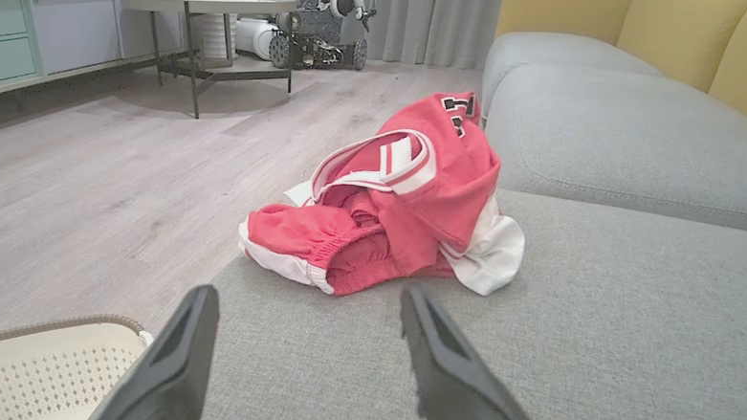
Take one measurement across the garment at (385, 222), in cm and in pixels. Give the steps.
Real size ≈ 17.3 cm
Edges: (268, 268), (496, 180)
Size in pixels = sqrt((496 - 268)^2 + (268 - 180)^2) = 244 px
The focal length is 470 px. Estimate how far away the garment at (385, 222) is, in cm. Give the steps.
Depth = focal length * real size / size in pixels = 470 * 17.3 / 244 = 33.3 cm
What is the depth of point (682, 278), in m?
0.351
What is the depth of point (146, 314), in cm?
88.6
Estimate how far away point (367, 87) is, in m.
2.745
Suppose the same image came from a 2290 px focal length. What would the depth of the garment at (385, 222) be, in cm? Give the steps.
Depth = focal length * real size / size in pixels = 2290 * 17.3 / 244 = 162.4 cm
